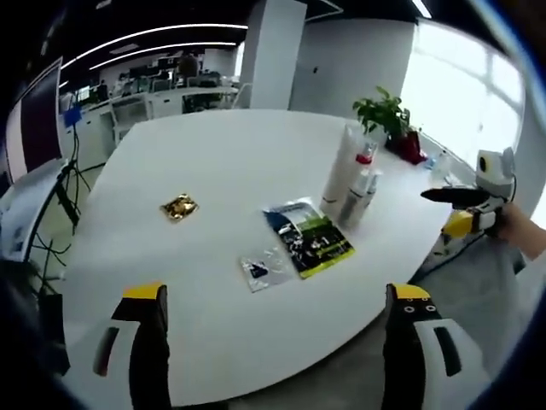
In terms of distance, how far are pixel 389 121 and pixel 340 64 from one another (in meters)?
2.464

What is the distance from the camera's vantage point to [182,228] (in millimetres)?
287

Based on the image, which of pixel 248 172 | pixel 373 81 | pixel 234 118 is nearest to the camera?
pixel 248 172

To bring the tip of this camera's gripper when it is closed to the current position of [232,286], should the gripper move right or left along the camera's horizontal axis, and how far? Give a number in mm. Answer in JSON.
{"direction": "left", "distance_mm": 59}

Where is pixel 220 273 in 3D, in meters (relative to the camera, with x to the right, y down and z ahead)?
(-0.082, 0.100, 0.239)

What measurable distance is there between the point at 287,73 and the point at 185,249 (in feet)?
10.324

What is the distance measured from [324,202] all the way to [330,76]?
3.221m

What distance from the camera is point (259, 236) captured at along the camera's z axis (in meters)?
0.303

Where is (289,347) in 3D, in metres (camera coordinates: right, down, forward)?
(0.016, 0.176, 0.172)

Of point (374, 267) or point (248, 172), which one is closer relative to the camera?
point (374, 267)

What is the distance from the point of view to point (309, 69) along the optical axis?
9.148 feet

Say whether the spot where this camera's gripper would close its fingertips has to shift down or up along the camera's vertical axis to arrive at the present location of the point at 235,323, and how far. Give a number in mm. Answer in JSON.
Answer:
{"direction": "down", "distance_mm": 99}

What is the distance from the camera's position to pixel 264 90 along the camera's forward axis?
98.02 inches

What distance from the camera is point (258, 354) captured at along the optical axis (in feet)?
0.527

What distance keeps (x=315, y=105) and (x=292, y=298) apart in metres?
3.552

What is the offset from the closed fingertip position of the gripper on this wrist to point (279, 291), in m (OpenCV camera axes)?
(0.006, 0.071, 0.108)

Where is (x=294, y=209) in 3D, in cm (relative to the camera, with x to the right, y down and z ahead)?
(3.6, 1.0, 36.3)

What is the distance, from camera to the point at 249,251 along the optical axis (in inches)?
10.90

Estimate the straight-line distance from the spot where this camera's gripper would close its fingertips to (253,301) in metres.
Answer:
0.124

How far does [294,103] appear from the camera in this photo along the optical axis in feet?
11.333

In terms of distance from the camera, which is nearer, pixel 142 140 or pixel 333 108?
pixel 142 140

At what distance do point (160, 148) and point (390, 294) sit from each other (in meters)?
0.685

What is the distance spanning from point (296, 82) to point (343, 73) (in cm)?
121.5

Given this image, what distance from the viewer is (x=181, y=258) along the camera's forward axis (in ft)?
0.798

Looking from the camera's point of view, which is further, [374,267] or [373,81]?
[373,81]

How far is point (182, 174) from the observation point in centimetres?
40.7

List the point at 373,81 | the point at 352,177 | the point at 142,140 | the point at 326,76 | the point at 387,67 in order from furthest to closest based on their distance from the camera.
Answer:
1. the point at 326,76
2. the point at 373,81
3. the point at 387,67
4. the point at 142,140
5. the point at 352,177
